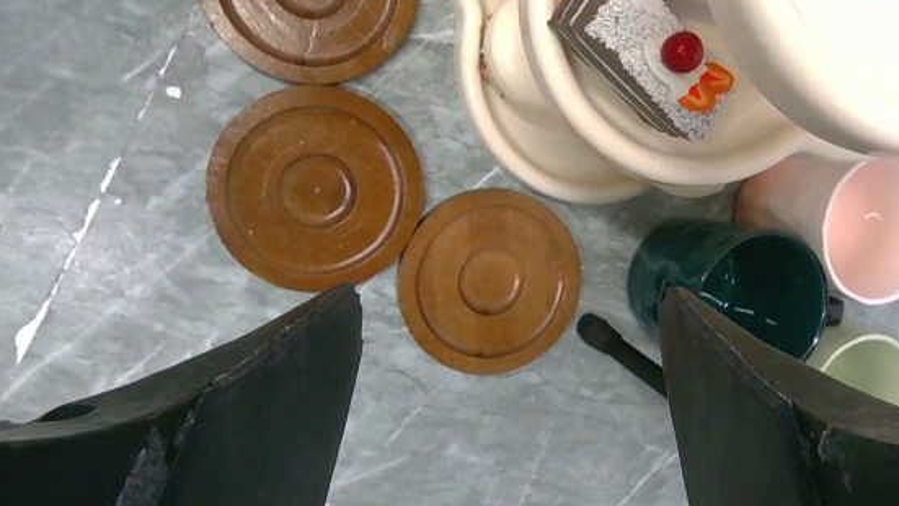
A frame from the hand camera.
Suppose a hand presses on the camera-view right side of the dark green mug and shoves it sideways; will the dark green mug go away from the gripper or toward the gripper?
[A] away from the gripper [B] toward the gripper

[B] toward the gripper

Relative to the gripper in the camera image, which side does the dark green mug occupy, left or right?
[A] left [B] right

[B] right

